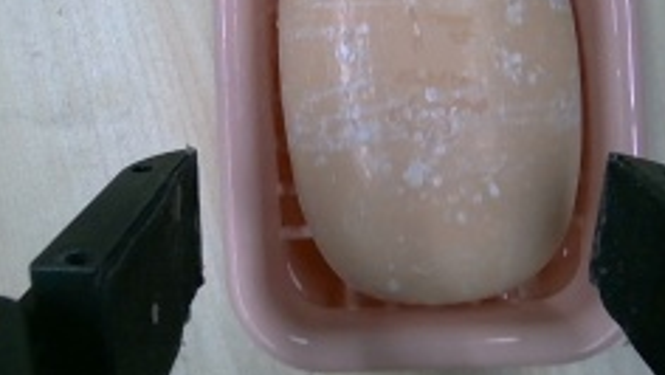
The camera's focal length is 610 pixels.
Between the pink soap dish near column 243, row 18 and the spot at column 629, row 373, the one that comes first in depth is the pink soap dish near column 243, row 18.
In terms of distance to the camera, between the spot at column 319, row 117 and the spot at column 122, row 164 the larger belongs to the spot at column 122, row 164.
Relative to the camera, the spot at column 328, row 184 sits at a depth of 0.116 metres.
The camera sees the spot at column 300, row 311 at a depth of 0.126 metres.
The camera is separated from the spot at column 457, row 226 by 0.112 metres.
